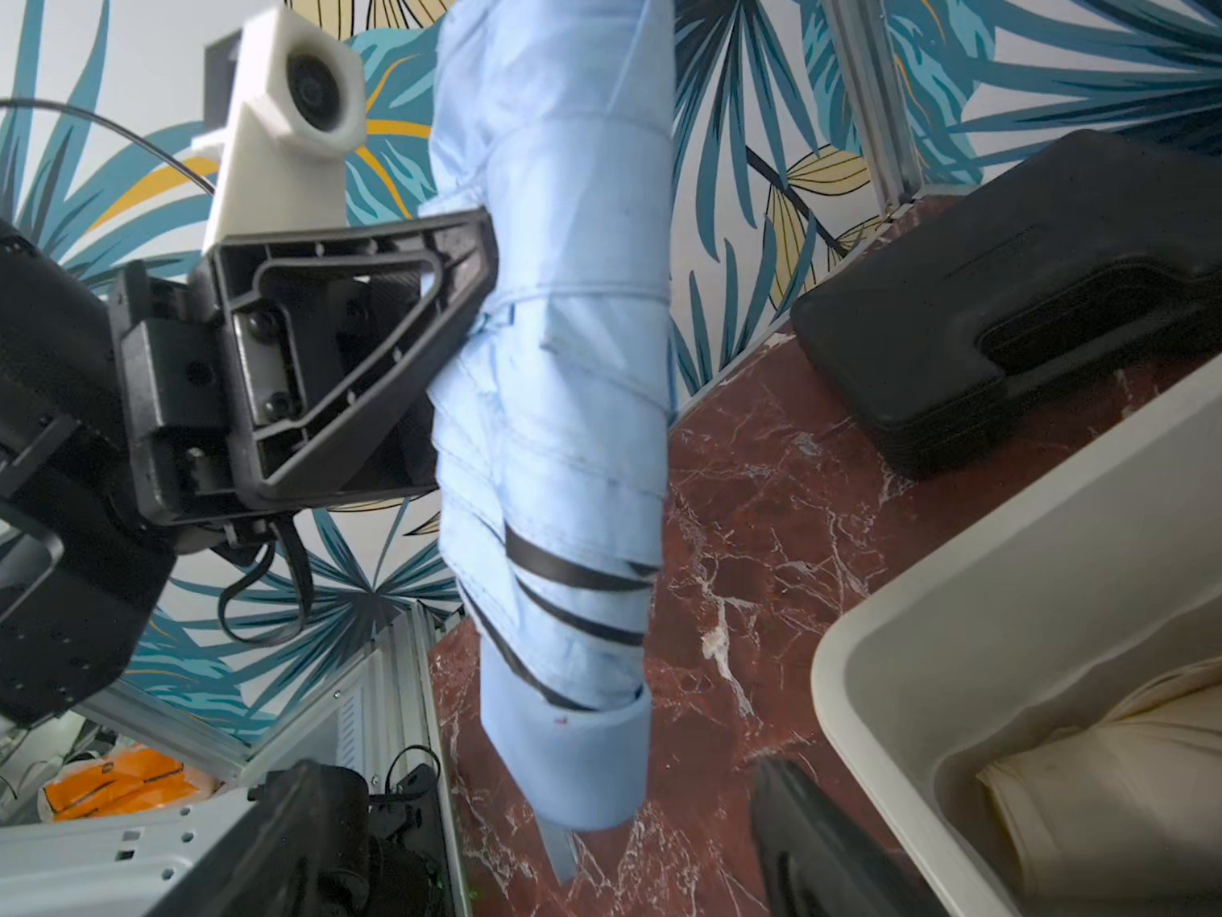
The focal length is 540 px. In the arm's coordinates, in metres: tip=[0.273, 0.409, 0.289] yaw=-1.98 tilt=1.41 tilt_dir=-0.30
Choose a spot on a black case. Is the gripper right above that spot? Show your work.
Black case: pixel (1075, 276)
Going straight down, the gripper lands at: (592, 825)
Error right in the image ~ 0.268 m
Error up in the image ~ 0.295 m
Image right, in the arm's axes = (cos(yaw), sin(yaw)) = (cos(-1.98), sin(-1.98)) = (-0.398, -0.917)
Image up, in the arm's axes = (-sin(yaw), cos(yaw)) = (0.917, -0.398)
Move = error right * image right + error up * image up = 0.268 * (-0.398, -0.917) + 0.295 * (0.917, -0.398) = (0.164, -0.363) m
New position = tip + move = (0.273, 0.409) + (0.164, -0.363) = (0.437, 0.046) m
Distance to move = sqrt(0.164**2 + (-0.363)**2) = 0.398 m
Lined up (within 0.02 m)? 0.398 >= 0.02, so no
